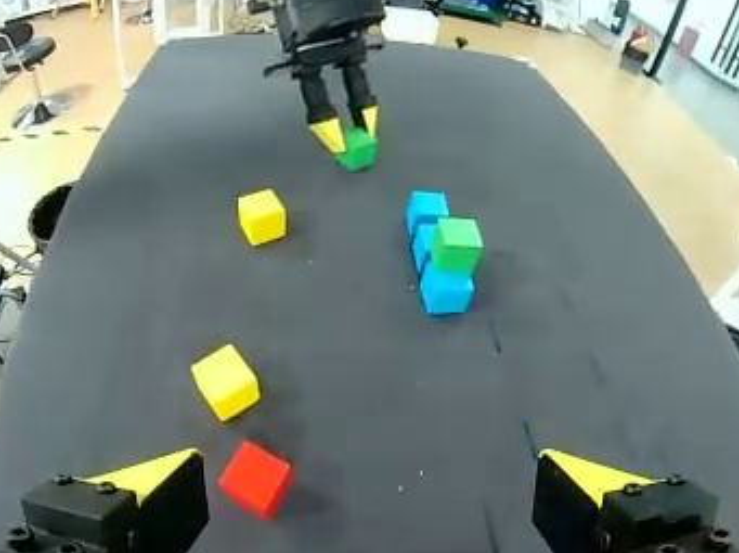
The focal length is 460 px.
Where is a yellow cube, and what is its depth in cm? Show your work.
Position in the image: (226, 378)
Opposite edges: (210, 356), (242, 408)
Apparent size = sqrt((242 - 210)^2 + (408 - 356)^2) = 61 px
Physical size: about 3.7 cm
Depth = focal length * physical size / apparent size = 460 * 3.7 / 61 = 27.9 cm
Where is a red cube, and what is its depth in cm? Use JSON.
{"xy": [254, 476], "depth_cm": 22.5}
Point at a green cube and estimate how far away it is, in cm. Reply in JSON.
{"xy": [456, 248], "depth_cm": 32.2}
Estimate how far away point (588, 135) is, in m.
0.615
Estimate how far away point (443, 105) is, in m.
0.584
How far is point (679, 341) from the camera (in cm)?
37.9
